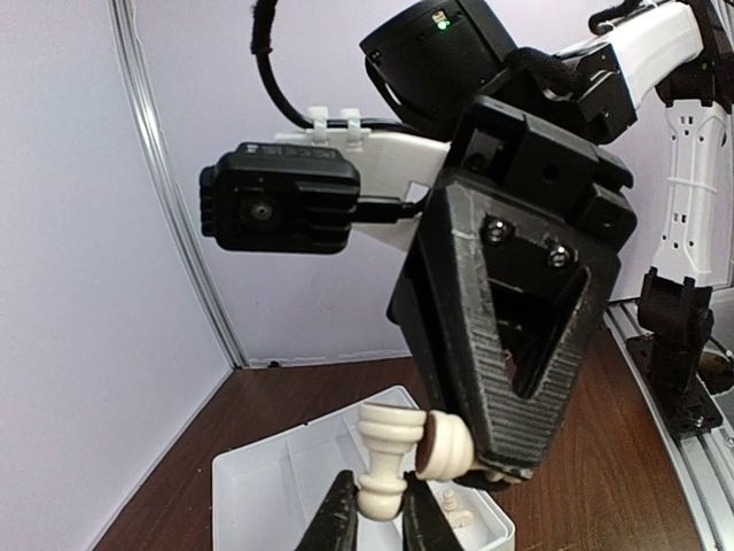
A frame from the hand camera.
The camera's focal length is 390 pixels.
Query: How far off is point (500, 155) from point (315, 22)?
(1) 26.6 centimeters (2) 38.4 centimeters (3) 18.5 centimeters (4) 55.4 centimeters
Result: 4
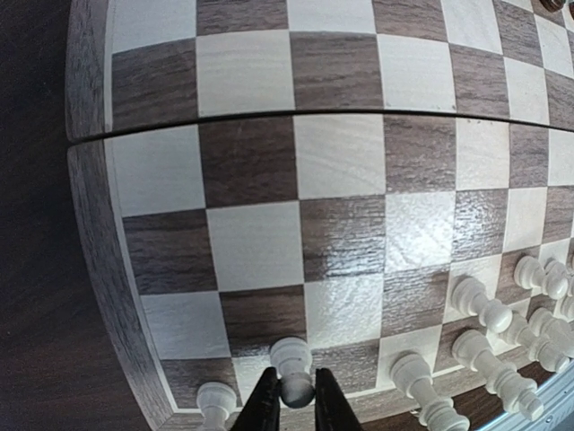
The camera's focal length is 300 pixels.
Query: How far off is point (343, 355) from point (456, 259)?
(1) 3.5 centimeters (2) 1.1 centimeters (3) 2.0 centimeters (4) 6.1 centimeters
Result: 4
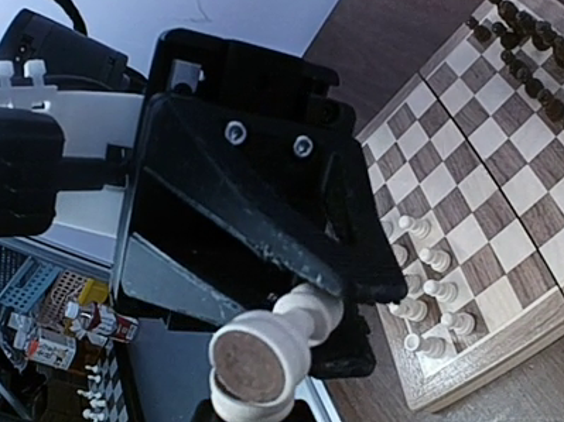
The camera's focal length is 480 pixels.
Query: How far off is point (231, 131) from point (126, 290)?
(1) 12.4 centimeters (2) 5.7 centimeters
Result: 2
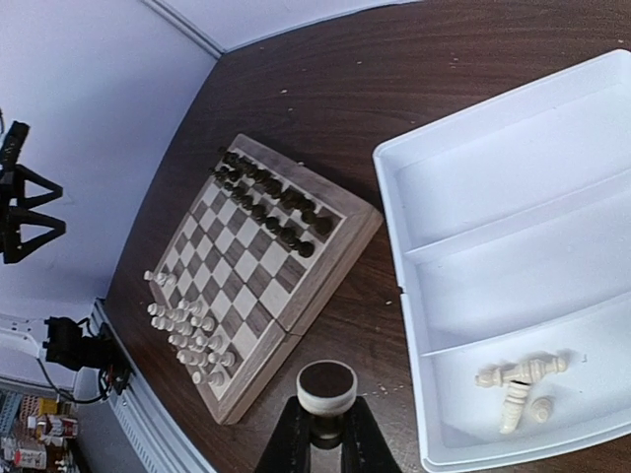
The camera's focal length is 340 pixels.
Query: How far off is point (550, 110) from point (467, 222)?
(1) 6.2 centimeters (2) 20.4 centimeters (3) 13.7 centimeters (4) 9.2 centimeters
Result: 3
